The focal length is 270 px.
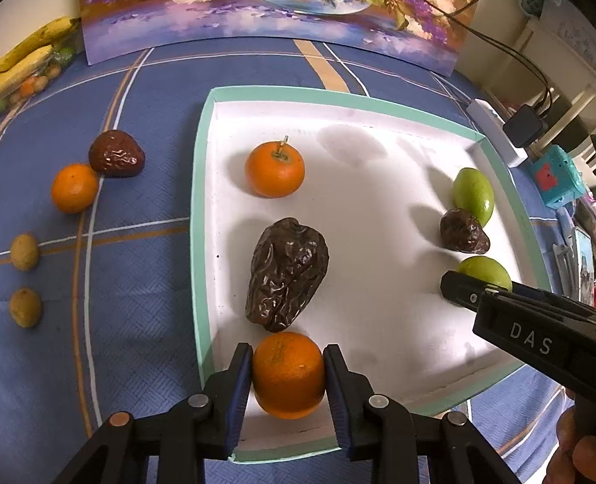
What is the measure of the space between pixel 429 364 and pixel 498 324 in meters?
0.079

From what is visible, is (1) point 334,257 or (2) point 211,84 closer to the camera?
(1) point 334,257

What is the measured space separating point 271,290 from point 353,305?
0.055 m

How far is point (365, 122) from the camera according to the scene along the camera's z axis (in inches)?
8.62

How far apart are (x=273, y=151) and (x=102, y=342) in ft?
0.478

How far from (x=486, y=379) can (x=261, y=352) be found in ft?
0.496

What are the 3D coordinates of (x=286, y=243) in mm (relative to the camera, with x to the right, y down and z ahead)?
(-5, 1, 120)

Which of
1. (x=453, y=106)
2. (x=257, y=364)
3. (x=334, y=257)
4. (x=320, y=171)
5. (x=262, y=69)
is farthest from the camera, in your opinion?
(x=453, y=106)

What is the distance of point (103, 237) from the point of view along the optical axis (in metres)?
0.136

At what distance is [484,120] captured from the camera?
0.302 metres

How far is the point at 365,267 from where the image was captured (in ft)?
0.524

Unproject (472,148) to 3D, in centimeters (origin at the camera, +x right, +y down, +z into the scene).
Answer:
(20.5, -11.8, 25.1)

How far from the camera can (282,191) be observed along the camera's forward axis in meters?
0.151

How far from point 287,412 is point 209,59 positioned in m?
0.326

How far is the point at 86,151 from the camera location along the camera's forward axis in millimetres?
159

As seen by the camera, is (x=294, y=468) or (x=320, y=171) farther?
(x=320, y=171)

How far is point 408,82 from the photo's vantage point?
0.300 m

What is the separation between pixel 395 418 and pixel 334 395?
2.7cm

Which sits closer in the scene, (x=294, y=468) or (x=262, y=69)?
(x=294, y=468)

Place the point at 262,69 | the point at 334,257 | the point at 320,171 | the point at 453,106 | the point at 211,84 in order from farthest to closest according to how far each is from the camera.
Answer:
1. the point at 453,106
2. the point at 262,69
3. the point at 211,84
4. the point at 320,171
5. the point at 334,257

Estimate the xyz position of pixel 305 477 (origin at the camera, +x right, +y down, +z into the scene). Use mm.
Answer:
(6, 125, 101)

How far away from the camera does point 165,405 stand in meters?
0.105

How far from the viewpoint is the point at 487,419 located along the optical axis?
0.133m
